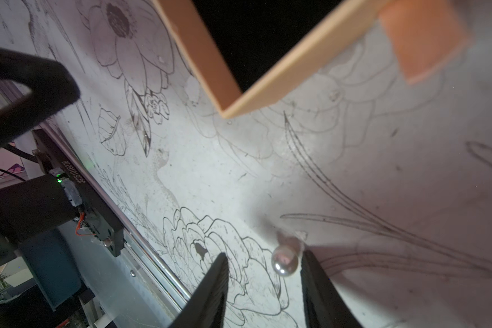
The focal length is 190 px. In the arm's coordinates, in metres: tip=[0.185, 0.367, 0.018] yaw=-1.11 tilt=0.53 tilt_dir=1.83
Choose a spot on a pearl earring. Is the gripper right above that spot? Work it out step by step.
Pearl earring: at (285, 261)
Spot straight below the gripper: (273, 253)
Gap right in the picture ≈ 0.008 m
Gap up in the picture ≈ 0.000 m
Picture right, in the arm's axes = (cos(yaw), sin(yaw)) = (cos(-1.11), sin(-1.11)) = (0.445, -0.896)
Picture up, in the arm's axes = (-sin(yaw), cos(yaw)) = (0.896, 0.445)
Move = gap right × picture right + gap up × picture up = 0.008 × (0.445, -0.896) + 0.000 × (0.896, 0.445) = (0.004, -0.007) m
New position = tip + move = (0.185, 0.367) + (0.004, -0.007) = (0.189, 0.360) m
Length of the move = √(0.004² + (-0.007)²) = 0.008 m
Lined up (within 0.02 m)? 0.008 < 0.02, so yes
